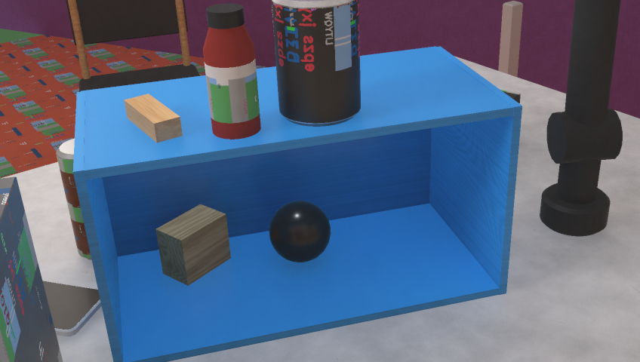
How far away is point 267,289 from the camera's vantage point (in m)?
0.795

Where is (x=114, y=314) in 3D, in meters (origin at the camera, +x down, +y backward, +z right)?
(0.120, -0.687, -0.184)

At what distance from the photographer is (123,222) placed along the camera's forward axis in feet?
2.781

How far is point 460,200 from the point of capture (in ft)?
2.770

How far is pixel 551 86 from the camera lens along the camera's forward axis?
3590 mm

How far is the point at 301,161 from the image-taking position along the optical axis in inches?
34.30

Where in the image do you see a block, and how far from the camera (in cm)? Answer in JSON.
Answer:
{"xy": [153, 118], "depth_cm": 65.6}

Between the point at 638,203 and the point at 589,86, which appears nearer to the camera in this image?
the point at 589,86

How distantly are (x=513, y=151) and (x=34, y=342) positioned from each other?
442 mm

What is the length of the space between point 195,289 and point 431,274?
0.247m

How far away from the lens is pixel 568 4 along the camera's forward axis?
3393 mm

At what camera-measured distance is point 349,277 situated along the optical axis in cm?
80.8

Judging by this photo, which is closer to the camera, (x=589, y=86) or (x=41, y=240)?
(x=589, y=86)

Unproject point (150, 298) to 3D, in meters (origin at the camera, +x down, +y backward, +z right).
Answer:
(0.121, -0.791, -0.174)

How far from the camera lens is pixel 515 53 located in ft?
6.949

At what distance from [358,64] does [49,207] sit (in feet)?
1.710

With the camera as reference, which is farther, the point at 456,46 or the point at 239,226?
the point at 456,46

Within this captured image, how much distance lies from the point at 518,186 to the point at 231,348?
454 millimetres
